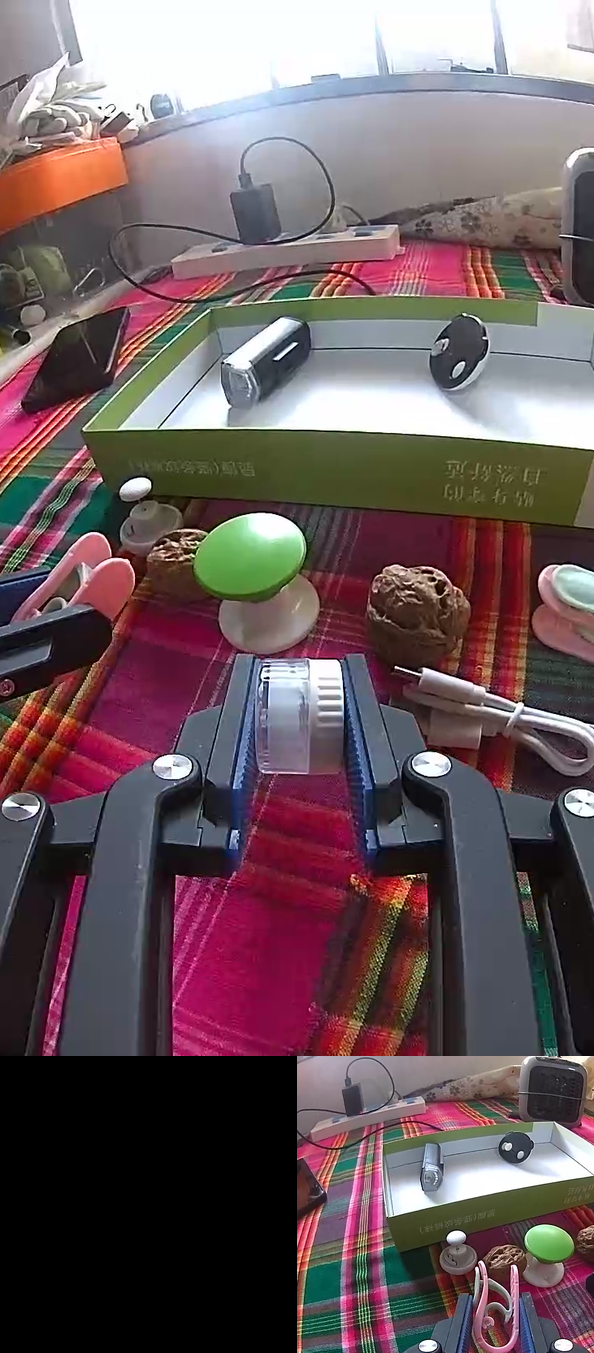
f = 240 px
<question>Which is farther from the spot the photo was taken from, the plaid cloth at pixel (x=300, y=1286) or the spot at pixel (x=393, y=1170)?
A. the spot at pixel (x=393, y=1170)
B. the plaid cloth at pixel (x=300, y=1286)</question>
<answer>A</answer>
<question>Quick one: depth of the spot at pixel (x=375, y=1149)?
A. 20.5 centimeters
B. 35.3 centimeters
C. 60.8 centimeters
D. 11.9 centimeters</question>
<answer>B</answer>
<question>the spot at pixel (x=336, y=1290) or the spot at pixel (x=347, y=1251) nearer to camera
A. the spot at pixel (x=336, y=1290)
B. the spot at pixel (x=347, y=1251)</question>
<answer>A</answer>
<question>camera to the spot at pixel (x=331, y=1084) distance pls
A. 32.2 centimeters
B. 50.3 centimeters</question>
<answer>B</answer>
<question>Which is nearest the camera out of the spot at pixel (x=549, y=1105) and the spot at pixel (x=368, y=1066)?
A. the spot at pixel (x=368, y=1066)
B. the spot at pixel (x=549, y=1105)</question>
<answer>B</answer>
<question>How far would I have to move to get from the spot at pixel (x=393, y=1170) to the plaid cloth at pixel (x=300, y=1286) in a straight line?
A. 9.8 centimeters
B. 17.0 centimeters
C. 5.6 centimeters</question>
<answer>B</answer>
